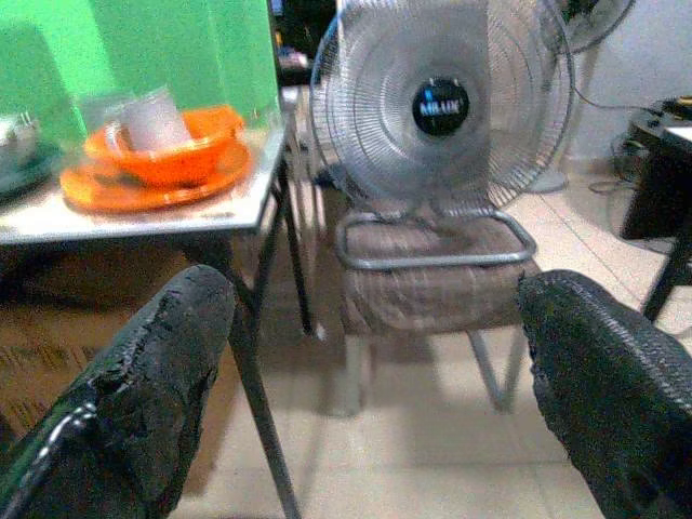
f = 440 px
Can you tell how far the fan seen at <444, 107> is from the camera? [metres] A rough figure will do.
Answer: 0.69
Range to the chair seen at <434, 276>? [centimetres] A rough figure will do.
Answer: 77
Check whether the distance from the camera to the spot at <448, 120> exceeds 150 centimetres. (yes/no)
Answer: no
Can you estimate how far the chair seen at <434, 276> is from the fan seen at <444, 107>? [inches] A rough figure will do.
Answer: 11
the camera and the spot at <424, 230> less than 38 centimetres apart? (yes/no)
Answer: no
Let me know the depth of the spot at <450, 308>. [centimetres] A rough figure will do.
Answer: 77
